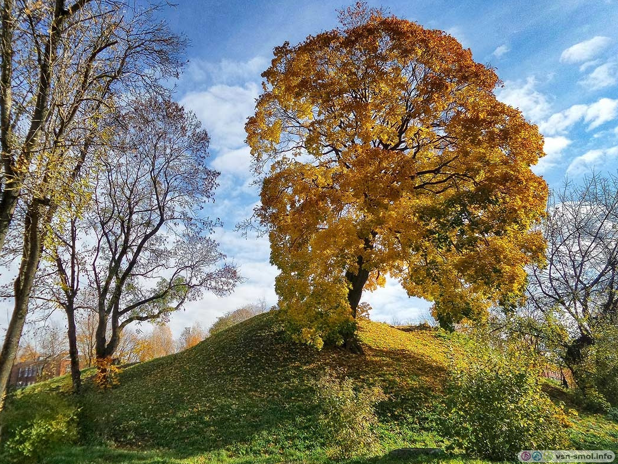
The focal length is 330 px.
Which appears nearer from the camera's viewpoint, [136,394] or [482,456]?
[482,456]

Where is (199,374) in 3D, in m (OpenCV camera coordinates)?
(-4.41, 5.75, 13.35)

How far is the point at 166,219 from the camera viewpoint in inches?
538

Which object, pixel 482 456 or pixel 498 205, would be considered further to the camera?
pixel 498 205

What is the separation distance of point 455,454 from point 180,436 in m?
7.16

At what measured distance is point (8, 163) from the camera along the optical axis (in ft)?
16.4

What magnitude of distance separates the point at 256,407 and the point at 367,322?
1054 centimetres

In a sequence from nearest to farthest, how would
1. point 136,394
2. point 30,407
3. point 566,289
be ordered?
point 30,407 → point 136,394 → point 566,289

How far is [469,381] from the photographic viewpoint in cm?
702

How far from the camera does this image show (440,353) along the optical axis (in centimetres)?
1563

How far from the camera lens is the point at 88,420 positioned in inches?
375

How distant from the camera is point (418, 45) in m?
11.5

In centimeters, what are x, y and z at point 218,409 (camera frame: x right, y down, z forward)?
(-287, 561, 1045)

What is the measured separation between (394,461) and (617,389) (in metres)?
9.25

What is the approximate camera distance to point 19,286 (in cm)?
568

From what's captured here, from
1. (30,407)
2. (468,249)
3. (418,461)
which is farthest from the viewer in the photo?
(468,249)

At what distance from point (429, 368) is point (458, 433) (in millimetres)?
6777

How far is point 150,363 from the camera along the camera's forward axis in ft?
58.8

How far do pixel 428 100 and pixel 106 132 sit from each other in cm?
959

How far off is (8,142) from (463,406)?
9.39 m

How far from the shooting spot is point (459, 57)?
454 inches

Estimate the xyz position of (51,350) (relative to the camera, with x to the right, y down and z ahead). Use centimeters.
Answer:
(-1658, 762, 2126)
